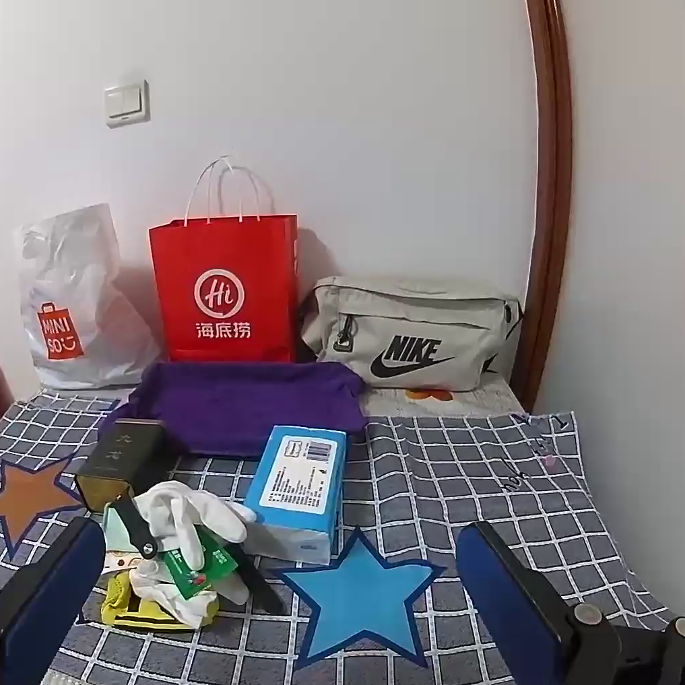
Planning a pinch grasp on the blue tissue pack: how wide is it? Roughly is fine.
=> 9 cm
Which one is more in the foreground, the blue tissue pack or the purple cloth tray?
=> the blue tissue pack
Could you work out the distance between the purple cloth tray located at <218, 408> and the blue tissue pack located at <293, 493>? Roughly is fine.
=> 27 cm
